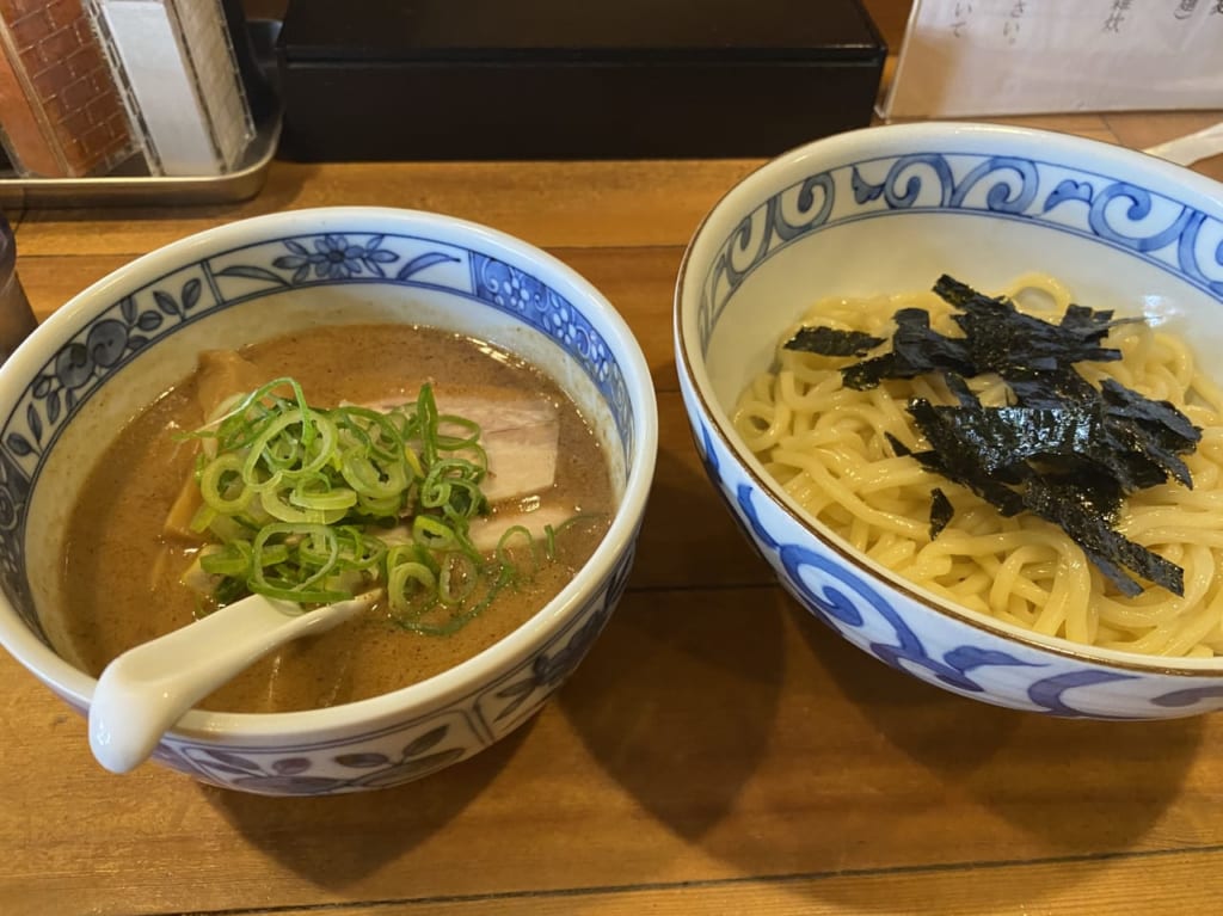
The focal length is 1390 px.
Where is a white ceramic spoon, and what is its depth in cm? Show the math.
Location: (192, 670)
Endpoints: (90, 731), (375, 592)
Span in pixels = √((375 − 90)² + (731 − 592)²) = 317 px
True span ≈ 7.5 cm
Depth = focal length × true span / span in pixels = 1390 × 7.5 / 317 = 32.9 cm
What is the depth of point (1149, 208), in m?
0.467
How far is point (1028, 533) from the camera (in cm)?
41.8
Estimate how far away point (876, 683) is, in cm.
42.6
